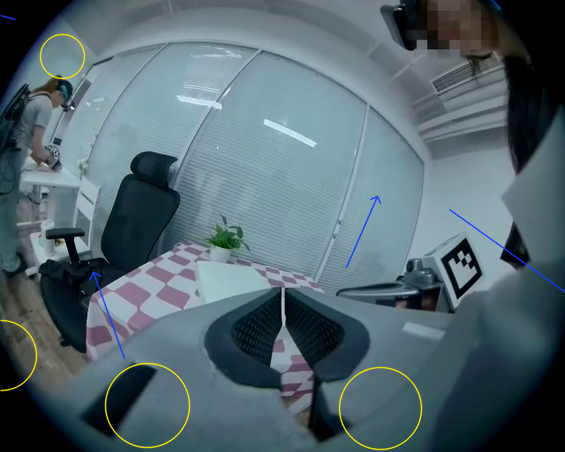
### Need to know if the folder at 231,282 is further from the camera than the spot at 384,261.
No

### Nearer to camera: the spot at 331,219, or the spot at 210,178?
spot at 210,178

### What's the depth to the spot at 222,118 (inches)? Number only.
26.6

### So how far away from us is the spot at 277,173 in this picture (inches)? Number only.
31.1

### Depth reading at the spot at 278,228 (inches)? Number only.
32.5

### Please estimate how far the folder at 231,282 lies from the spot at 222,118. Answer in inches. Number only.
36.7

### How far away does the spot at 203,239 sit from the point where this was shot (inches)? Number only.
28.8

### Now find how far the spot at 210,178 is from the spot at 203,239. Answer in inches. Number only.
14.5

